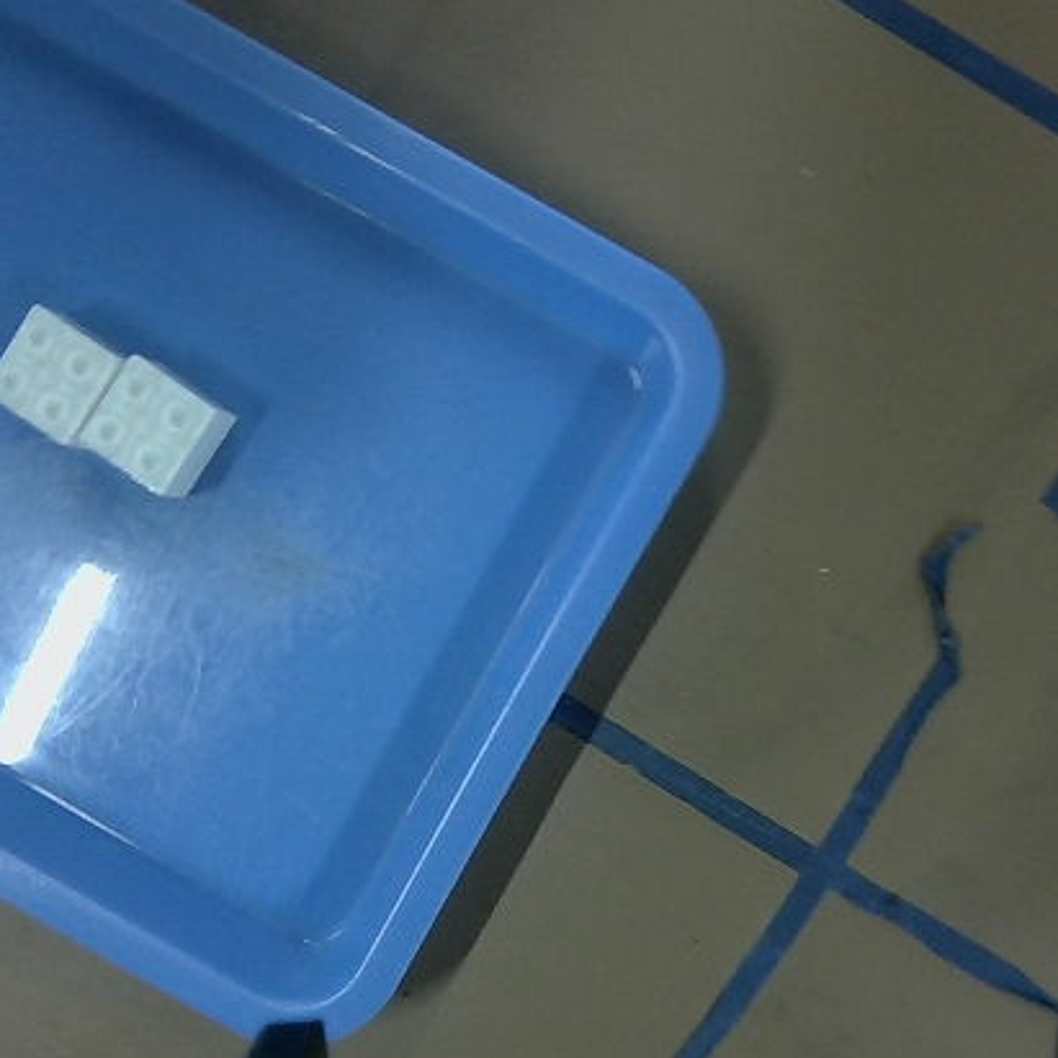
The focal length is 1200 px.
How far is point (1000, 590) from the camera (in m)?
0.38
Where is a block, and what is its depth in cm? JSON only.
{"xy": [52, 377], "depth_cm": 37.1}
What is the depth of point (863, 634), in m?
0.38
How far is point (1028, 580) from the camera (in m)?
0.38
